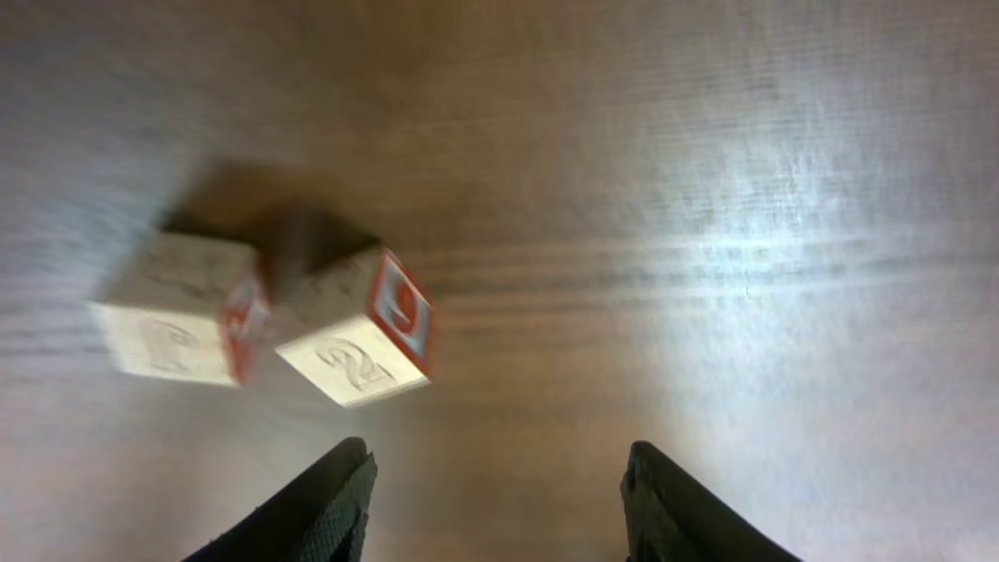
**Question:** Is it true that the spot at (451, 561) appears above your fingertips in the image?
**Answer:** no

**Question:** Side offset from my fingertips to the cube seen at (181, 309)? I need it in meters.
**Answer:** 0.084 to the left

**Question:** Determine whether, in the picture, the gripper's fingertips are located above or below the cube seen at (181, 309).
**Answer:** below

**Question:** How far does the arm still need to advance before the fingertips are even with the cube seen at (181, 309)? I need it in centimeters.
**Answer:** 4.7

